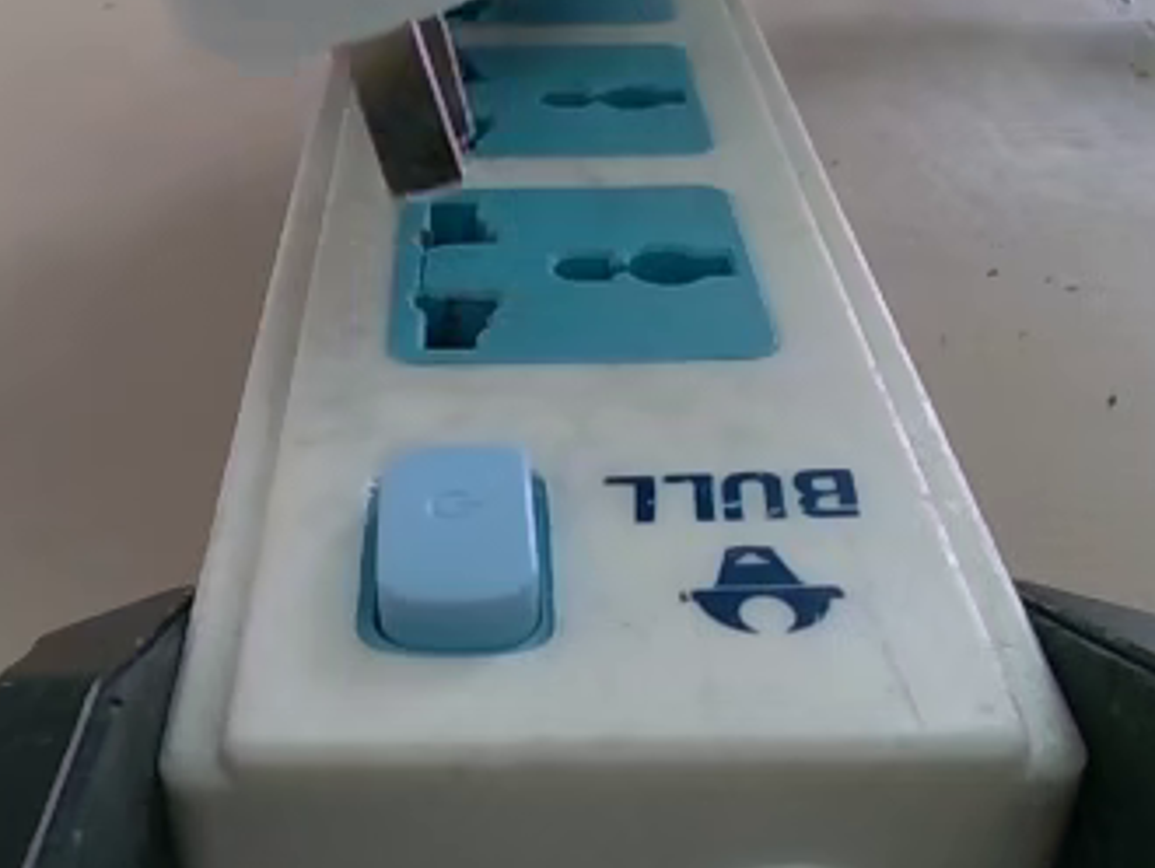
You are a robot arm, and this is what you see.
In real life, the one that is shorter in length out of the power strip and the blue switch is the blue switch.
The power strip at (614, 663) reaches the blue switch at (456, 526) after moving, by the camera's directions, 0.4 inches left, 0.3 inches up and 0.2 inches forward.
